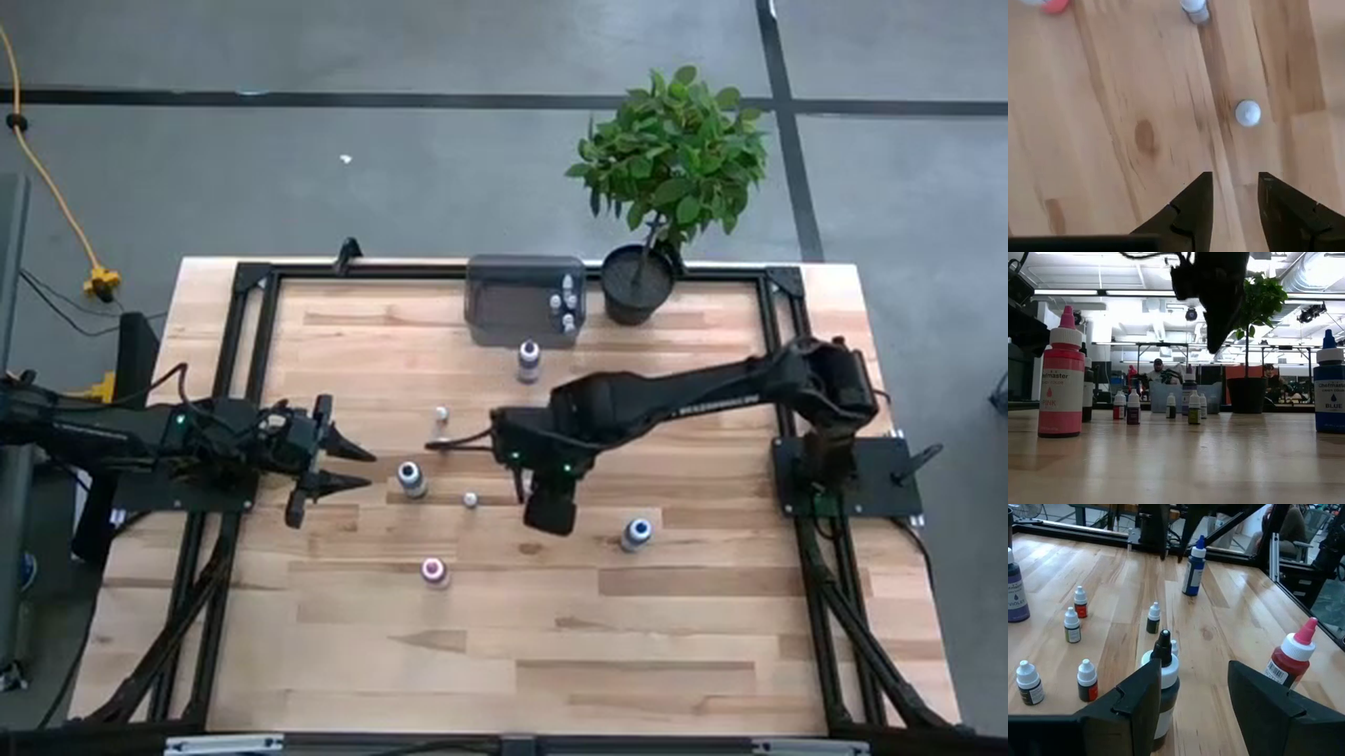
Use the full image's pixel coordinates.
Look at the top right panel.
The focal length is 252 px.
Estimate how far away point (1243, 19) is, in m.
0.197
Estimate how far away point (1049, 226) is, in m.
0.232
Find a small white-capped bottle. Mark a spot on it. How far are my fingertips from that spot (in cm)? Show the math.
Where the fingertips would meet: pixel (1237, 182), depth ≈ 10.9 cm
Small white-capped bottle: pixel (1248, 113), depth ≈ 16.7 cm
Forward = object depth - fingertip depth = 16.7 - 10.9 = 5.8 cm
Right of the fingertips ≈ 1.3 cm
Down from the fingertips ≈ -3.6 cm
Straight-line distance = sqrt(forward^2 + right^2 + down^2) = sqrt(5.8^2 + 1.3^2 + (-3.6)^2) = 6.9 cm
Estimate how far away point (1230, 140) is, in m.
0.210
